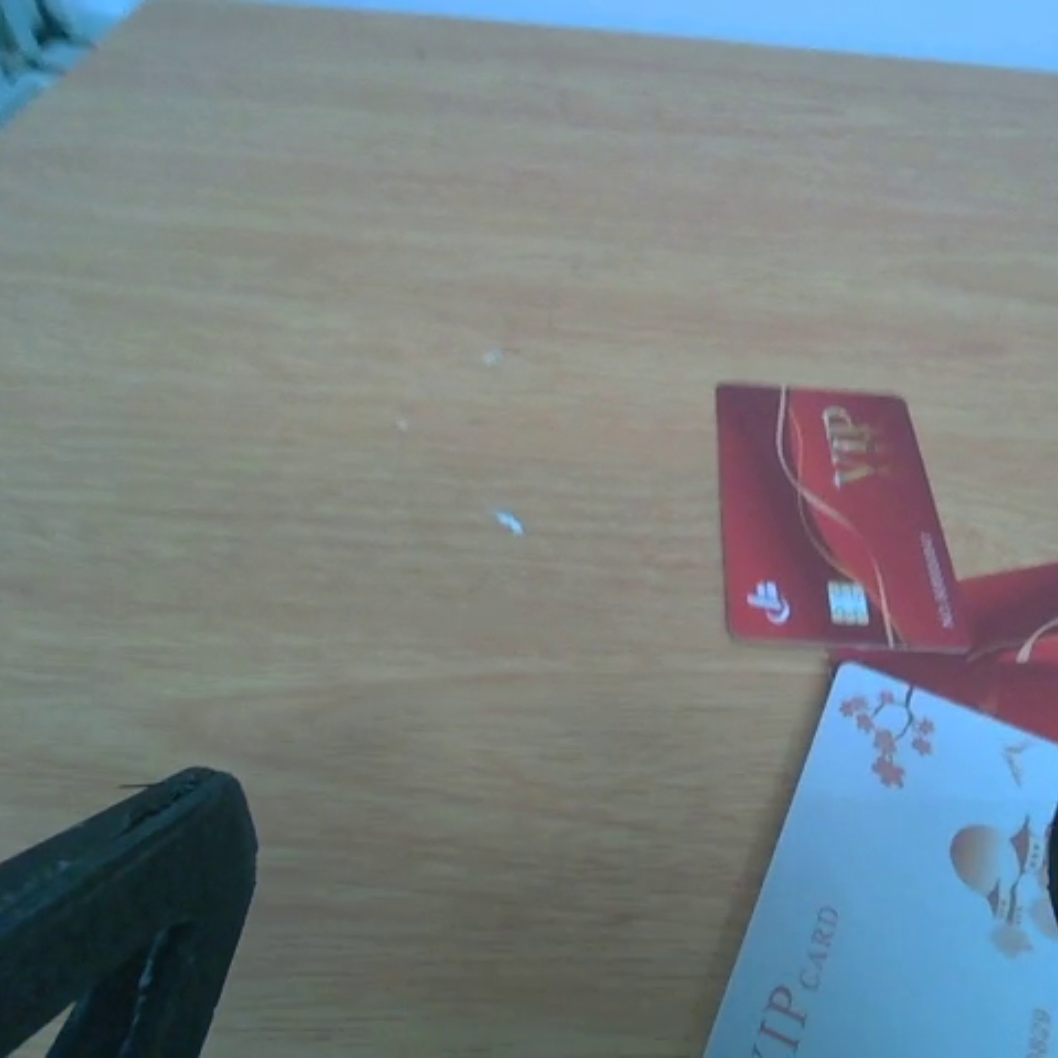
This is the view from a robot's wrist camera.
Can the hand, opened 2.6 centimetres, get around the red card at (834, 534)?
No.
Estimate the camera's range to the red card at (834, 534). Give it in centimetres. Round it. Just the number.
21
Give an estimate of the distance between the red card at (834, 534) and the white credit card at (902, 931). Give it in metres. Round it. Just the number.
0.09
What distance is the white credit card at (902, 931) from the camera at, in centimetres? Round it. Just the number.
15
